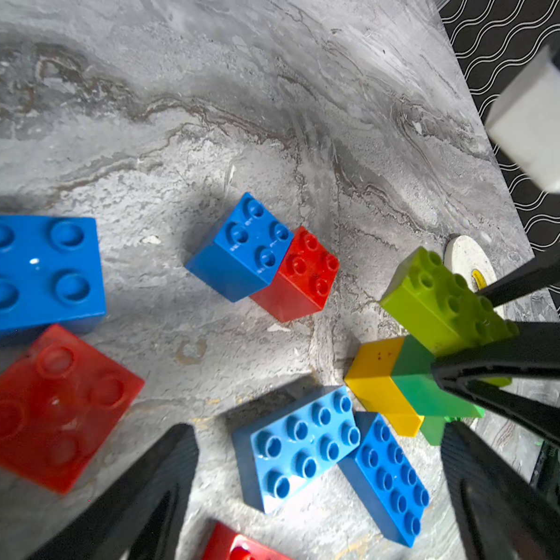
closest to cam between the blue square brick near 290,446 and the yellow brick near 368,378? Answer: The blue square brick
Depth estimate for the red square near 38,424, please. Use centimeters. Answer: 8.4 cm
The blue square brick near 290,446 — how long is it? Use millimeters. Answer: 63 mm
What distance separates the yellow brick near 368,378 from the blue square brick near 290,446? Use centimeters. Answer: 6.3 cm
